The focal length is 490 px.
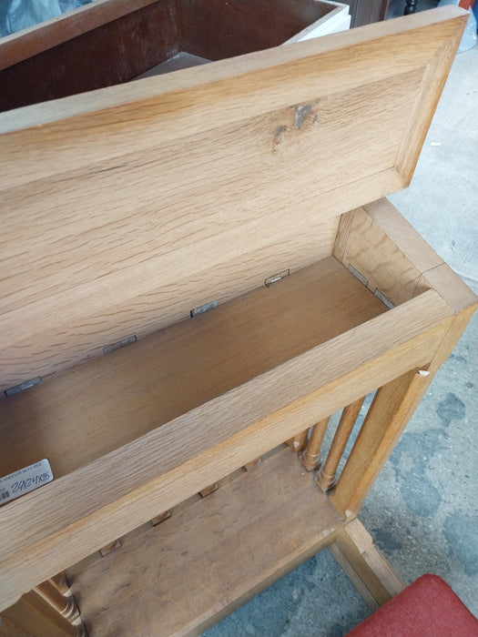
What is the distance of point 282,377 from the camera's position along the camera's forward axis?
0.53 metres

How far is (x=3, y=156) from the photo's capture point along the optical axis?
33 cm

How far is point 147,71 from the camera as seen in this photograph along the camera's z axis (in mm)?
1082

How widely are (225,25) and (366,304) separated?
0.77 m

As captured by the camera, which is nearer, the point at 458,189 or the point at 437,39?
the point at 437,39

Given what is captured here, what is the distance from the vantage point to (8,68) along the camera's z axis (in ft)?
2.76

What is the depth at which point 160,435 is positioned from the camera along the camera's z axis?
48cm

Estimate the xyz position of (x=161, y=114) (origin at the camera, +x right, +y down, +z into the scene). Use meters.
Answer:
(-0.06, -0.16, 0.38)

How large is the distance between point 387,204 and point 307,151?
230 mm

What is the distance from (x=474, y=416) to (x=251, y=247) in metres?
1.09

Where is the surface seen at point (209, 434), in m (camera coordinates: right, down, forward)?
(-0.03, 0.12, 0.49)

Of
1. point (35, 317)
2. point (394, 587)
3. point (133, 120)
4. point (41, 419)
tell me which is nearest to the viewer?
point (133, 120)

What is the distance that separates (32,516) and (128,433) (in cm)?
17

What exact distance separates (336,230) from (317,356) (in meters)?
0.27

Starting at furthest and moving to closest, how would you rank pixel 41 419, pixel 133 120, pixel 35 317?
pixel 41 419 → pixel 35 317 → pixel 133 120

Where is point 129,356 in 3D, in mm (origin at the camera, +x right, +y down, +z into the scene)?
(-146, 50, 649)

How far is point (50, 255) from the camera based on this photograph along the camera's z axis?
1.37 ft

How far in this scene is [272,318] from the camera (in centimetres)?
70

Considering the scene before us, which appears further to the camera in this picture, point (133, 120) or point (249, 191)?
point (249, 191)

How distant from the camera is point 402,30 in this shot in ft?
1.49

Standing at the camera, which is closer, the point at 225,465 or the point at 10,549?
the point at 10,549

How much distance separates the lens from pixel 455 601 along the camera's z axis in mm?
773

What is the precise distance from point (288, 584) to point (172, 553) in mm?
336
